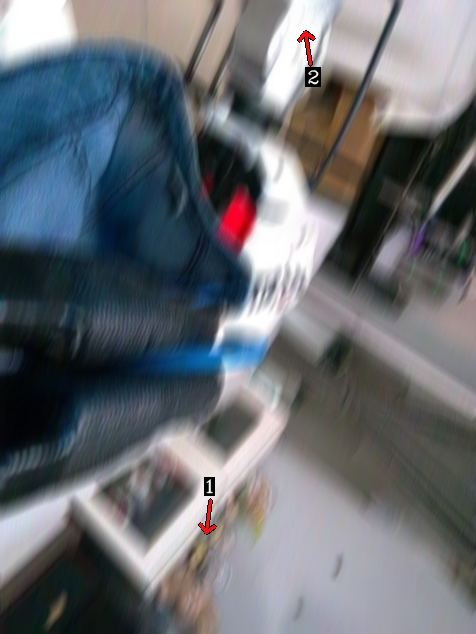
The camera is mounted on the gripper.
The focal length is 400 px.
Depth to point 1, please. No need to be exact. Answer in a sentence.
That's 1324 millimeters.
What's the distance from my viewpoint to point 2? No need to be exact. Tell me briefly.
Depth: 280 millimeters.
